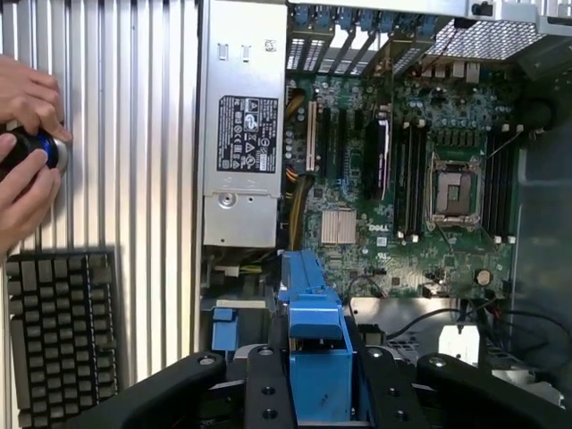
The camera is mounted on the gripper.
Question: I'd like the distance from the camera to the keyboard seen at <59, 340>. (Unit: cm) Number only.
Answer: 44

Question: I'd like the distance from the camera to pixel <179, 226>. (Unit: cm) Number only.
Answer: 47

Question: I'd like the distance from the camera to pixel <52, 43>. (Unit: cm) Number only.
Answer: 45

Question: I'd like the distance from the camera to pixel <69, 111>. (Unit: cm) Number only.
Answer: 46

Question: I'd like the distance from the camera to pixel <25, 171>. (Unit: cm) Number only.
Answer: 40

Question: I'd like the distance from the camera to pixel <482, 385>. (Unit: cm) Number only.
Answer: 9

